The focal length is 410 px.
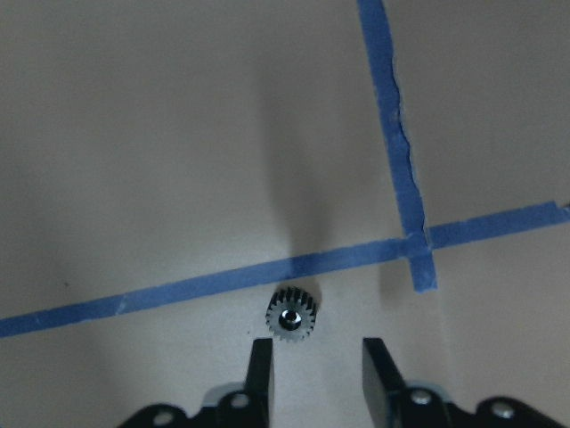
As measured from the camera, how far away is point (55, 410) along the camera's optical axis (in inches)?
8.59

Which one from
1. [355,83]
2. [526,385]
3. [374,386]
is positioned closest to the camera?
[374,386]

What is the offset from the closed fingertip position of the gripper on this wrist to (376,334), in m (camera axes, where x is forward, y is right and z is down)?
(0.025, 0.028, -0.004)

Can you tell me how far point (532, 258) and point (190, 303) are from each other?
0.149 m

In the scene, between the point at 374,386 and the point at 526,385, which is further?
the point at 526,385

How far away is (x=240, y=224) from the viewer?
0.592ft

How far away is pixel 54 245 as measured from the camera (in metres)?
0.194

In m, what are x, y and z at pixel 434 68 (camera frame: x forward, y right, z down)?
(0.156, 0.056, -0.055)

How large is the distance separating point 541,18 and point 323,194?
0.334ft

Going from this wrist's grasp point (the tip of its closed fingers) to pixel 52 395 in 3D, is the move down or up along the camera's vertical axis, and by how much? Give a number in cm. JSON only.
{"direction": "down", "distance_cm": 3.7}

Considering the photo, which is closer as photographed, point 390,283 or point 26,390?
point 390,283

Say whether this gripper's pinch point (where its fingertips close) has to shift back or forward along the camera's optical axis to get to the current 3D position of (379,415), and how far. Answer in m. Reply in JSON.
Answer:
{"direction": "back", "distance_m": 0.030}

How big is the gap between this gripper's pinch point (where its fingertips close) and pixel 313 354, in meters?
0.032

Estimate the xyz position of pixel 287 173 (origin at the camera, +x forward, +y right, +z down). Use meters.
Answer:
(0.173, 0.000, -0.017)

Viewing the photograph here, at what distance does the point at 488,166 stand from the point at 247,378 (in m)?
0.120

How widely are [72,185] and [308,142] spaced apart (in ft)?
0.353

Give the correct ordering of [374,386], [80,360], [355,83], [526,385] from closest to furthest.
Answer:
[374,386] < [355,83] < [526,385] < [80,360]

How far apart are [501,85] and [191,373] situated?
0.606ft

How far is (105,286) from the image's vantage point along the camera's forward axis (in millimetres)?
196

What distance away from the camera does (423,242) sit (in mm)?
173

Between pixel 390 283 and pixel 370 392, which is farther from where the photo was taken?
pixel 390 283

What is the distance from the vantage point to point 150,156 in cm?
17.8

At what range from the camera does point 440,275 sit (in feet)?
0.575

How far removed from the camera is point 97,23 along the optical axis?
168mm

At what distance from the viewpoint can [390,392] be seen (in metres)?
0.118

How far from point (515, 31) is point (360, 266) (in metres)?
0.107

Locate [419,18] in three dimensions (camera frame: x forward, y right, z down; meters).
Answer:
(0.153, 0.049, -0.072)
